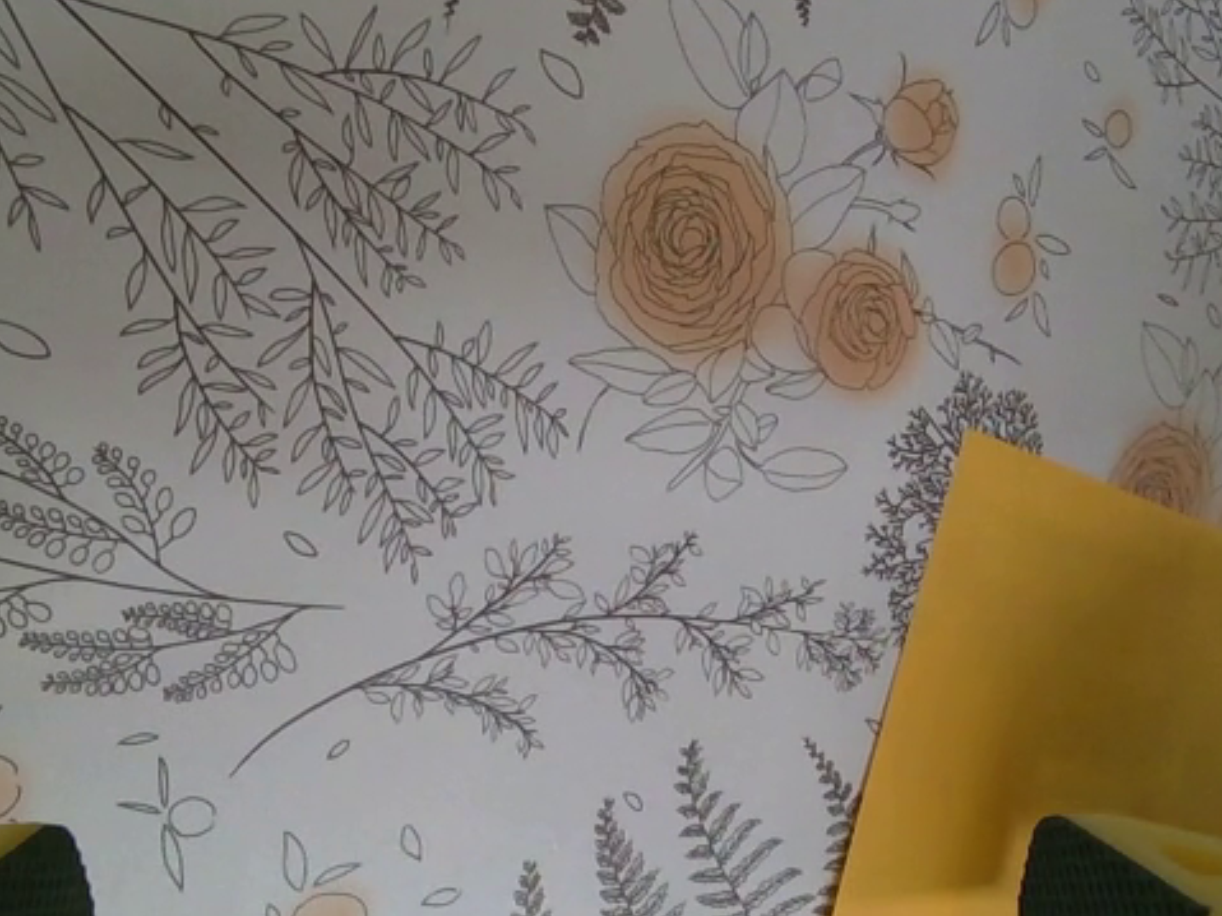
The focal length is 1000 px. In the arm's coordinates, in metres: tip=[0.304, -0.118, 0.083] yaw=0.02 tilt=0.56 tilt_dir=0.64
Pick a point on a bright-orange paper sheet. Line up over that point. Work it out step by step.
Bright-orange paper sheet: pixel (1113, 657)
Going straight down, the gripper lands at: (345, 667)
Offset right in the picture ≈ 0.189 m
Offset up in the picture ≈ -0.027 m
Picture right, in the arm's axes = (cos(yaw), sin(yaw)) = (cos(0.02), sin(0.02)) = (1.000, 0.020)
Picture up, in the arm's axes = (-sin(yaw), cos(yaw)) = (-0.020, 1.000)
Move = offset right × picture right + offset up × picture up = 0.189 × (1.000, 0.020) + (-0.027) × (-0.020, 1.000) = (0.190, -0.023) m
Target = tip + move = (0.304, -0.118) + (0.190, -0.023) = (0.494, -0.141) m
Distance to move = √(0.190² + (-0.023)²) = 0.191 m
Already lined up (within 0.02 m)? 0.191 ≥ 0.02, so no
